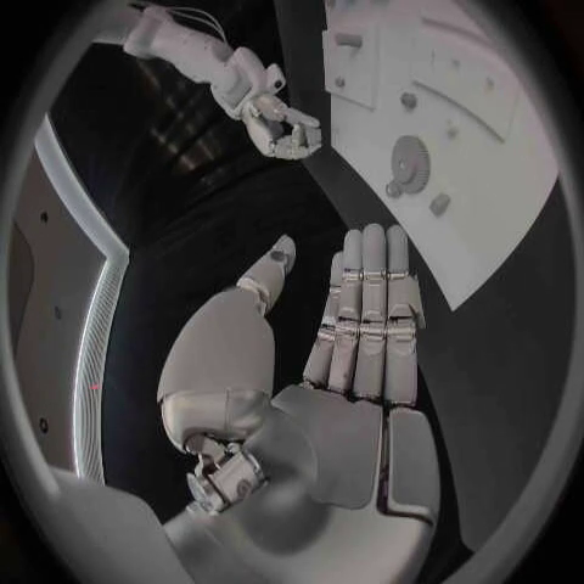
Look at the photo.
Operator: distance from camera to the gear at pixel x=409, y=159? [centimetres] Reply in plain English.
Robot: Somewhere near 15.6 centimetres.
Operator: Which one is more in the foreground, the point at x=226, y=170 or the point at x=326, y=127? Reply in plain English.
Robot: Pretty sure it's the point at x=326, y=127.
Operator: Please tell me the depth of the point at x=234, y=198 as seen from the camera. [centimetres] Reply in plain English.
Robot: It's roughly 131.6 centimetres from the lens.
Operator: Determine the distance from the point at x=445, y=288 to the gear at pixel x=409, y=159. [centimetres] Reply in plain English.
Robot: It's about 14.7 centimetres.
